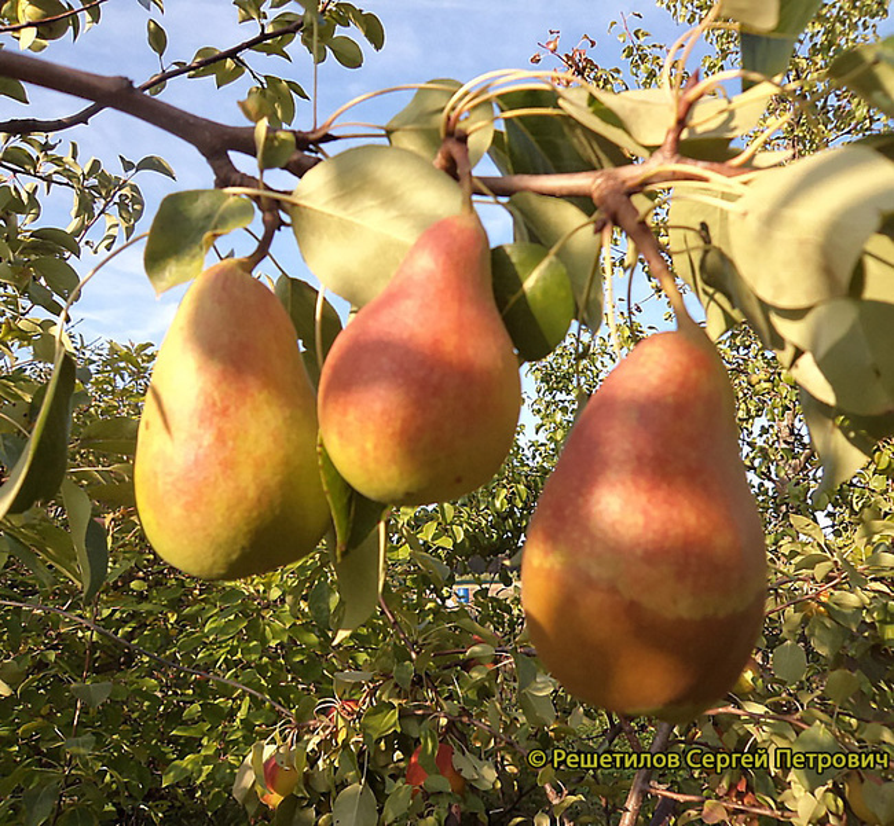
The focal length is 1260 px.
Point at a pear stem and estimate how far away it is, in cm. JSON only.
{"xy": [641, 239], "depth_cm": 37.9}
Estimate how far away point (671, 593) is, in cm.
33.6
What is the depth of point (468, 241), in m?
0.379
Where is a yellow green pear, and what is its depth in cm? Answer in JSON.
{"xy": [648, 539], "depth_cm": 33.9}
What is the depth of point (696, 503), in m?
0.345
